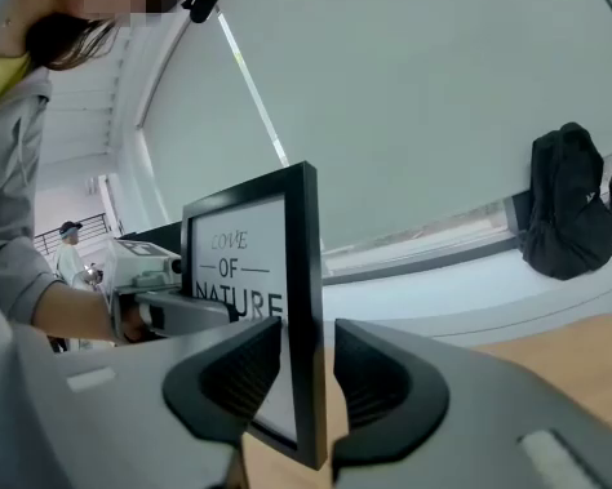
Q1. How far away from the viewer does the surface at (324,203) sit? Reply in plain English.
A1. In this image, the depth of the surface at (324,203) is roughly 83.8cm.

Q2. Depth estimate for the surface at (358,84), please. Reply in plain English.
A2. The surface at (358,84) sits 56.8cm from the camera.

Q3. What depth would a depth sensor at the camera report for the surface at (132,207)? Reply in plain English.
A3. The distance from the camera to the surface at (132,207) is 180.3cm.

Q4. Find the real distance, not the image one, between the surface at (341,85) and the surface at (182,112). Reply in plain English.
A4. Taking depth into account, the surface at (341,85) and the surface at (182,112) are 128.2cm apart.

Q5. Estimate how far the surface at (324,203) lies from the surface at (132,207) in the physical scene. Reply in plain English.
A5. Measured point to point, the surface at (132,207) and the surface at (324,203) are 232.8cm apart.

Q6. I'm wondering how far the surface at (323,138) is from the surface at (358,84). Reply in plain English.
A6. The 3D distance between the surface at (358,84) and the surface at (323,138) comes to 25.2cm.

Q7. Given the surface at (182,112) and the surface at (341,85), return the one closer to the camera. Reply in plain English.
A7. In the comparison between the surface at (182,112) and the surface at (341,85), the closer to the camera is the surface at (341,85).

Q8. Find which of the surface at (335,257) and the surface at (323,138) lies farther from the camera. Reply in plain English.
A8. In this photo, of the surface at (335,257) and the surface at (323,138), the more distant one is the surface at (335,257).

